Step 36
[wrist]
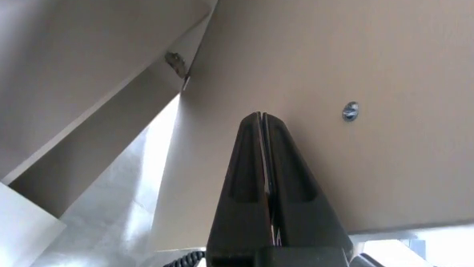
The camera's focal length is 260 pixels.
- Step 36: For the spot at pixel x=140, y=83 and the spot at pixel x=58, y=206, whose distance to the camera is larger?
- the spot at pixel x=140, y=83
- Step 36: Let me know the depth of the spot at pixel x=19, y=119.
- 20.3 centimeters
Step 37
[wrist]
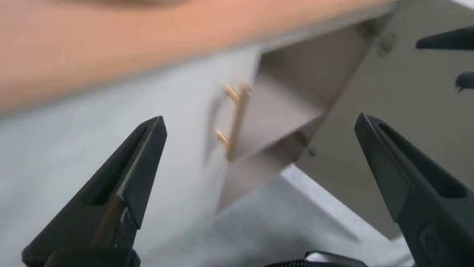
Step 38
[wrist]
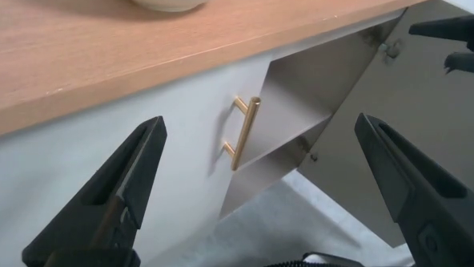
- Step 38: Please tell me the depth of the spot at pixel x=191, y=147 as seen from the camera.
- 32.5 centimeters
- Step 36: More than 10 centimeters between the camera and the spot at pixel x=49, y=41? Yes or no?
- yes
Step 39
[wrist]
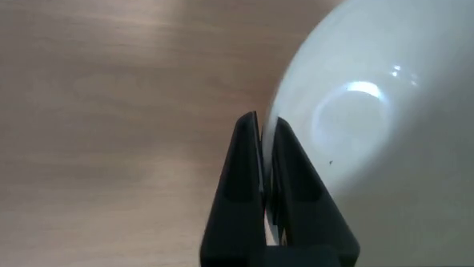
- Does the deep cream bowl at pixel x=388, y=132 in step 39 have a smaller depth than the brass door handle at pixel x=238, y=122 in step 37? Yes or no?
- yes
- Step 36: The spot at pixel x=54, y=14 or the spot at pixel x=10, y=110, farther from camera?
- the spot at pixel x=54, y=14
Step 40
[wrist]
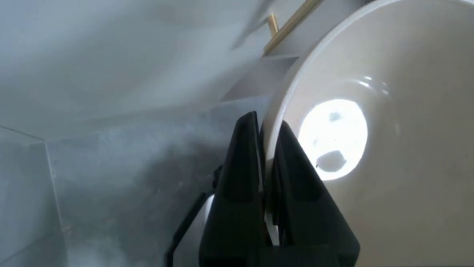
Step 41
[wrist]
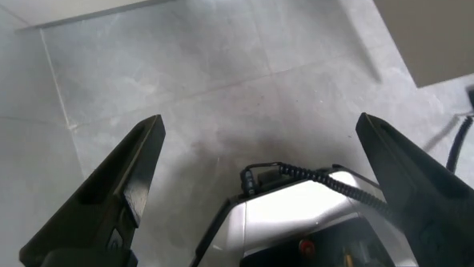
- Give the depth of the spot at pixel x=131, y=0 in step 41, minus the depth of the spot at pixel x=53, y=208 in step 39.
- 41.6 centimeters
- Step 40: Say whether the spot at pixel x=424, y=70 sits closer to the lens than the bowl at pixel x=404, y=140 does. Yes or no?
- yes
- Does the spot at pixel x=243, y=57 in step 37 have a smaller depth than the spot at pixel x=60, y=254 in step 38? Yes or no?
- no
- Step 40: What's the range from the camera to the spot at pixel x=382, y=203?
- 15.5 centimeters
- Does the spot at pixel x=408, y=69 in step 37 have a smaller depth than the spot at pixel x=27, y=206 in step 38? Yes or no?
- no
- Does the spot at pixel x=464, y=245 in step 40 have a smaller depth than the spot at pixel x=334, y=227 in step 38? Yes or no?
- yes
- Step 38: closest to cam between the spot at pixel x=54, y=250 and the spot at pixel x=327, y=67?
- the spot at pixel x=54, y=250
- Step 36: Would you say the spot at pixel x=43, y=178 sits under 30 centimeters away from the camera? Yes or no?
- no
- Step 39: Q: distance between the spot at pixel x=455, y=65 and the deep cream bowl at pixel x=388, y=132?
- 4.9 centimeters
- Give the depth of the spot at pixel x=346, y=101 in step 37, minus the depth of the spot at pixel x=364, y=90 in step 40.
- 44.9 centimeters
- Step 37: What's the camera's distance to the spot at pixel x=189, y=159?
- 36.5 centimeters
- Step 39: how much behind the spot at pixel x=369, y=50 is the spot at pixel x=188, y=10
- 3.3 centimeters
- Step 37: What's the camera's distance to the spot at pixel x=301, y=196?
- 100.2 centimeters
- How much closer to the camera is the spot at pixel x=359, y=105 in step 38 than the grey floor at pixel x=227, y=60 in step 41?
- 14.8 centimeters
